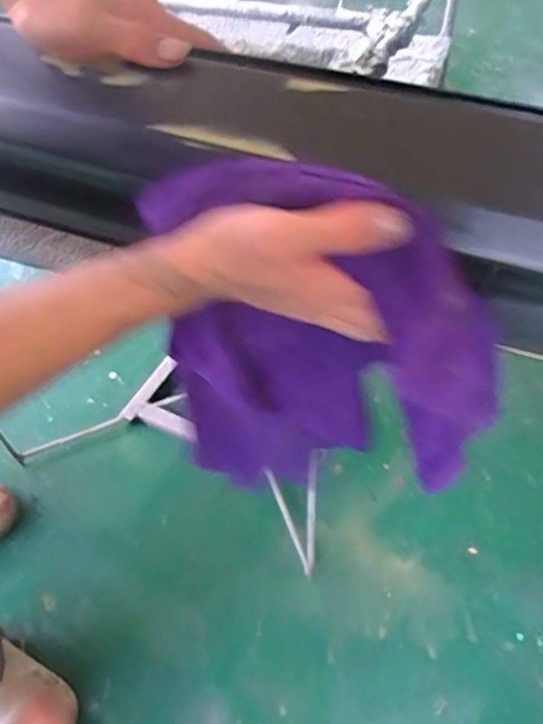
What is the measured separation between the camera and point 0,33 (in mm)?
385

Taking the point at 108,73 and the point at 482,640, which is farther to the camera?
the point at 482,640

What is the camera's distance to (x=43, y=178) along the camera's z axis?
40.1cm

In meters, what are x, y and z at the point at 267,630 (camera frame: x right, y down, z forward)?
(-0.006, 0.403, 0.853)

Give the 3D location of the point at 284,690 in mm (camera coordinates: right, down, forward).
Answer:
(18, 462, 797)

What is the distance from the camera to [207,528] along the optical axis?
96.0 cm

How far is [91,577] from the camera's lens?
0.935 metres

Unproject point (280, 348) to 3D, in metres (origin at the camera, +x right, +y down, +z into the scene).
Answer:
(0.007, -0.010, 0.422)

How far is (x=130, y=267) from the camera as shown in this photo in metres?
0.313

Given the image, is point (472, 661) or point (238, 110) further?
point (472, 661)

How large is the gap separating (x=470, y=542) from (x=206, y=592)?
42.7 cm

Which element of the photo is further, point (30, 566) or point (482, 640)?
point (30, 566)

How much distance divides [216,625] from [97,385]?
0.526m

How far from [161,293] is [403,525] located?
73.9cm

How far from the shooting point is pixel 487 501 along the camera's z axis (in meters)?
0.935

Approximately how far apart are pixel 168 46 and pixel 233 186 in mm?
106

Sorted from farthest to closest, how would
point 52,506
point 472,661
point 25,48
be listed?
point 52,506 → point 472,661 → point 25,48

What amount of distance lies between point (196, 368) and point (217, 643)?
1.904 feet

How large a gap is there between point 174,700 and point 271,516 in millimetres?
297

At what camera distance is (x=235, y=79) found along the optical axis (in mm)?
341

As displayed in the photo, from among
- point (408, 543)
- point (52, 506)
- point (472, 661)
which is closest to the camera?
point (472, 661)

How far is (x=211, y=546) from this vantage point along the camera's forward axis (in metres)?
0.942

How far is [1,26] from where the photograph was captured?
15.14 inches
